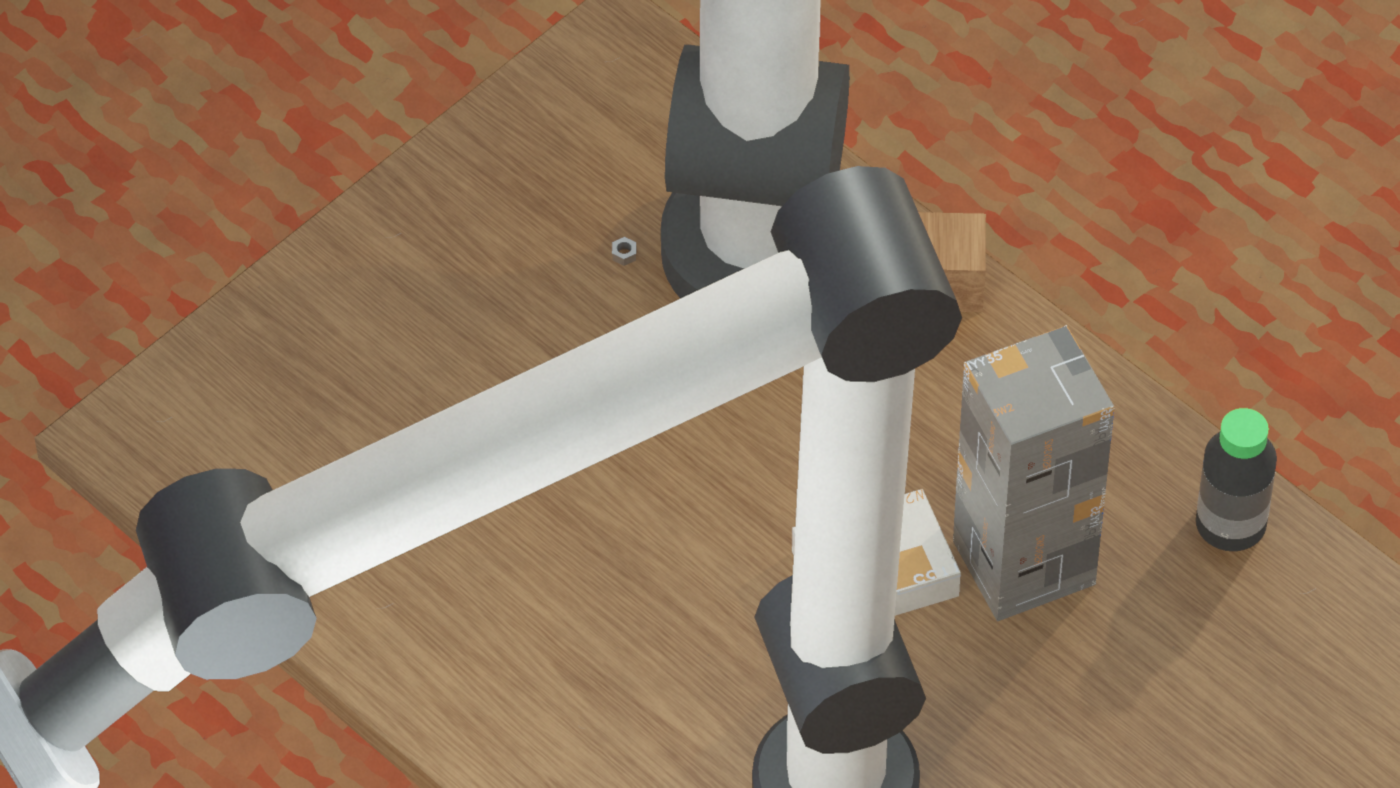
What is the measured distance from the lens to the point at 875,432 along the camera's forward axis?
286.7 cm

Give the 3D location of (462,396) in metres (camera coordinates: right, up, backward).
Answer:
(-0.159, -0.002, -3.429)

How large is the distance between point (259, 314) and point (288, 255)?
5.2 cm

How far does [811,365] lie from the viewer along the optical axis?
2.842 m

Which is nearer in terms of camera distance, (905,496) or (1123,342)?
(905,496)

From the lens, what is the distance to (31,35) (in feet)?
14.913

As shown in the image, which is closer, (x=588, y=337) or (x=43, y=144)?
(x=588, y=337)

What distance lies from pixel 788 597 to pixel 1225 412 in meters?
1.273

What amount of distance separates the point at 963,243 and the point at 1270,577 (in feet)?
1.016

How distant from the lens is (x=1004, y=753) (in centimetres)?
326.8

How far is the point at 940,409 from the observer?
11.222ft

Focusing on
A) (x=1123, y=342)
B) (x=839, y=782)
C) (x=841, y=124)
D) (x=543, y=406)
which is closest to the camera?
(x=543, y=406)

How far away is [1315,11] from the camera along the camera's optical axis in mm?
4553

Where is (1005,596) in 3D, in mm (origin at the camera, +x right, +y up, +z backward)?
(196, -130, -3302)

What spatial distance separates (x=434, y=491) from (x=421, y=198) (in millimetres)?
746

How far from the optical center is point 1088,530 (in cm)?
328.0

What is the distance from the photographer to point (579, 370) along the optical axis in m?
2.794
